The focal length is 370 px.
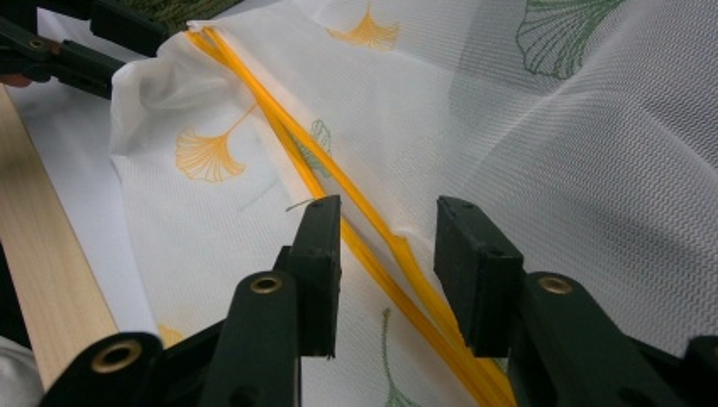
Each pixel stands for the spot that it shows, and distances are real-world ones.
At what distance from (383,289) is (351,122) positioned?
0.086m

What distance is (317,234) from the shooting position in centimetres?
8.4

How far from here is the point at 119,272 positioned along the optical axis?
17.7 centimetres

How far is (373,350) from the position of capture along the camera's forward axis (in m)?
0.140

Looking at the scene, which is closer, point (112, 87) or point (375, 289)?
point (375, 289)

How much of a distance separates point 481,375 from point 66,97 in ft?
1.015

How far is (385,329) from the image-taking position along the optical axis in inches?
5.61

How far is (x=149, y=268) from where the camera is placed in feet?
0.562

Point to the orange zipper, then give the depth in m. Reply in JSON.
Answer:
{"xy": [337, 177], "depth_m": 0.180}

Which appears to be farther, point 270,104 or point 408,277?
point 270,104

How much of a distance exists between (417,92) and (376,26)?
0.178ft

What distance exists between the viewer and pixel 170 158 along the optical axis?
0.209 meters

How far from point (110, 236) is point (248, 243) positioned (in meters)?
0.077

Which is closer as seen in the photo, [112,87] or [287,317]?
[287,317]

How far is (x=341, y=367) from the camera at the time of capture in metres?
0.138

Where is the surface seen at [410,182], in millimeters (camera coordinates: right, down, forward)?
(24, -10, 164)

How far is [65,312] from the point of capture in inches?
7.44

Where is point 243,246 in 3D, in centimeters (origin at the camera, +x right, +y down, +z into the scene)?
(-5.4, 2.0, 17.2)
